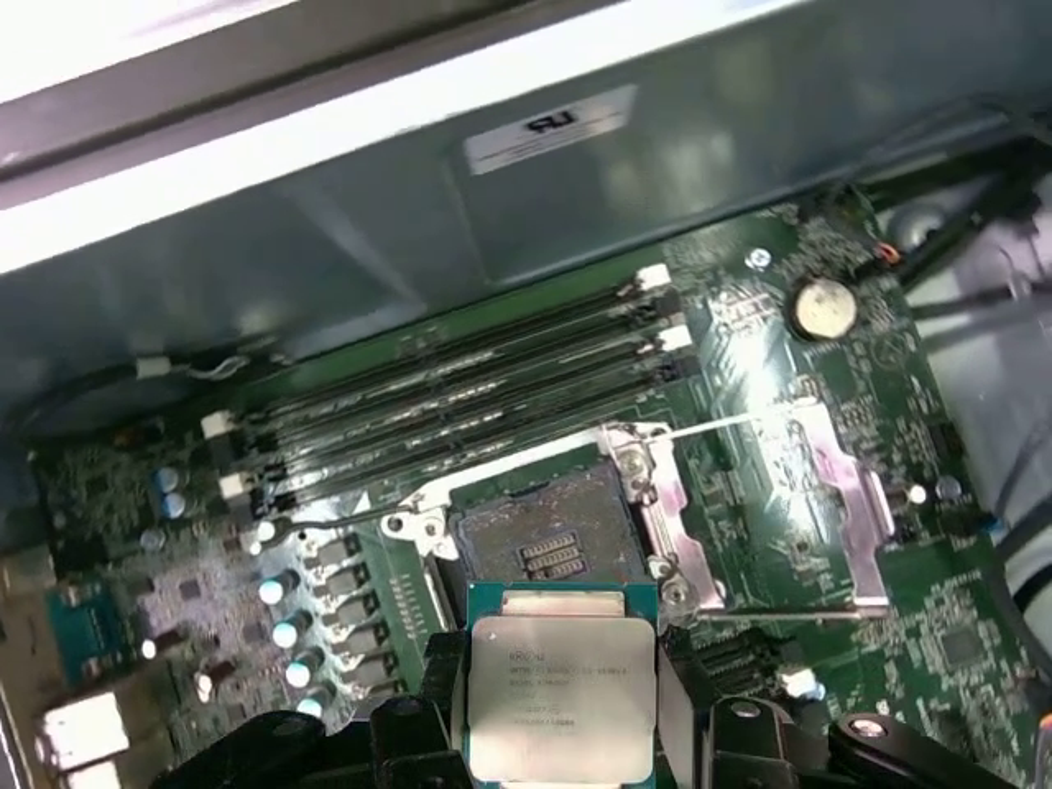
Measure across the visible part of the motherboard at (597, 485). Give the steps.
Real size ≈ 32.0 cm
Edges: (37, 474), (972, 494)
Apparent size = sqrt((972 - 37)^2 + (494 - 474)^2) = 935 px
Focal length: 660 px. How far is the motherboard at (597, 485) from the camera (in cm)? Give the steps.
Distance from the camera = focal length * real size / apparent size = 660 * 32.0 / 935 = 22.6 cm
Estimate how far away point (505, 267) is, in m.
0.198
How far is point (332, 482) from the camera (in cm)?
22.1
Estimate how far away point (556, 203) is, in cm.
15.6
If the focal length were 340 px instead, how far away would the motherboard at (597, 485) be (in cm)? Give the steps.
Distance from the camera = focal length * real size / apparent size = 340 * 32.0 / 935 = 11.6 cm
